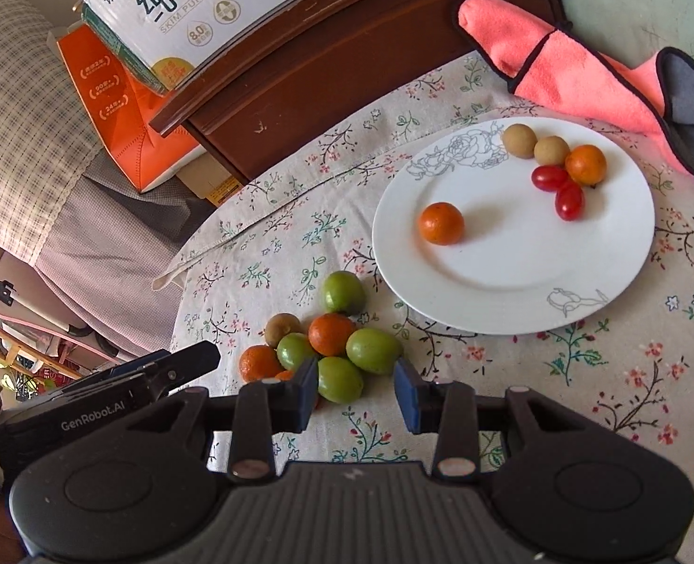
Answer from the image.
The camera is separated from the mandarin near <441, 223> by 21.6 cm.
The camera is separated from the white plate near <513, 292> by 18.5 cm.
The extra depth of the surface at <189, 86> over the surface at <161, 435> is 23.1 cm.
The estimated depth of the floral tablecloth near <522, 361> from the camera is 16.7 cm.
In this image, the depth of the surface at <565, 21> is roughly 21.7 cm.
